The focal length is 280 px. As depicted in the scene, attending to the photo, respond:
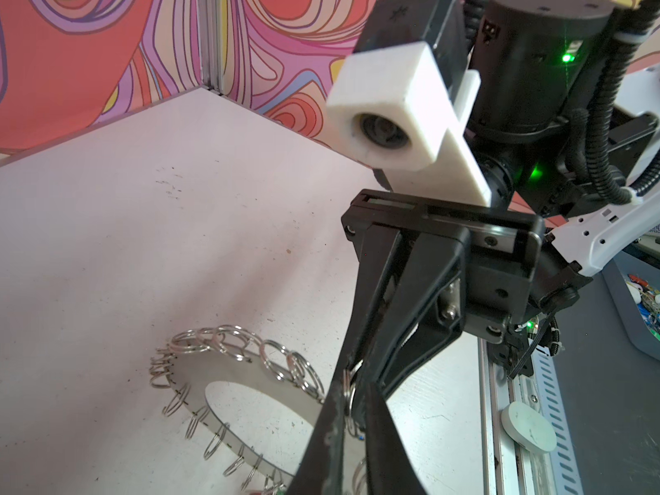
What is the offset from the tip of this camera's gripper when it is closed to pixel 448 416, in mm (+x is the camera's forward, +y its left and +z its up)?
(239, -139, -146)

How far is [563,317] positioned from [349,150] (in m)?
0.60

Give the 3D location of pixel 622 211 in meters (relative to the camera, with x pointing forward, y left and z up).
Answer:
(0.294, -0.345, 0.040)

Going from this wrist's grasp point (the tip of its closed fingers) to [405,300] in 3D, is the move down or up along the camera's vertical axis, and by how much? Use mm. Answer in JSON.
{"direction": "up", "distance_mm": 28}

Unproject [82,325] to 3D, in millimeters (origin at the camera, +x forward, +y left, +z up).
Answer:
(313, 253, -75)

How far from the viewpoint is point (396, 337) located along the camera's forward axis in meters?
0.11

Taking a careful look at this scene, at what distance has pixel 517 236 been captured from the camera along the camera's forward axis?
0.12m

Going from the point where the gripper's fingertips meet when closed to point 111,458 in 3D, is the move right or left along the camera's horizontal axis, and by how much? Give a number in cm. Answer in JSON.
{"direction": "left", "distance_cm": 19.0}

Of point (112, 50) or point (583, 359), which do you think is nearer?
point (583, 359)

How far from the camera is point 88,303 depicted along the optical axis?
0.33 m

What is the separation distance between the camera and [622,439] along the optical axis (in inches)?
14.23

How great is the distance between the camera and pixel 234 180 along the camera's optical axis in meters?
0.51

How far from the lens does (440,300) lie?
0.455 feet

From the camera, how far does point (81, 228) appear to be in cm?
38.3

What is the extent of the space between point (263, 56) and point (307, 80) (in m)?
0.12

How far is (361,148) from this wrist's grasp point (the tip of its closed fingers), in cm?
8.4

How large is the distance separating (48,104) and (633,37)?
0.68 meters

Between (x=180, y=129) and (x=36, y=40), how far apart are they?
0.19 metres

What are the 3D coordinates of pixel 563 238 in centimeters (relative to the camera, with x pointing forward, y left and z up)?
(33.8, -31.0, 1.1)

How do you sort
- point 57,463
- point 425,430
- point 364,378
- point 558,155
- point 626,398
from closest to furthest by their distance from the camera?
point 364,378 → point 558,155 → point 57,463 → point 425,430 → point 626,398

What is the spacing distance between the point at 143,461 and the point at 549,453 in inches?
17.60

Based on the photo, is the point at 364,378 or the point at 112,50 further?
the point at 112,50

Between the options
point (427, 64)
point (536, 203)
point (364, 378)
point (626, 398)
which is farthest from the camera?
point (626, 398)

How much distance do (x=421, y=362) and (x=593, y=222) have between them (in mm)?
345

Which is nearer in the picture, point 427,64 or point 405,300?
point 427,64

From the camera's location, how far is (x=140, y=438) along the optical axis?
0.870 ft

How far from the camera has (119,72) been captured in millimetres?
539
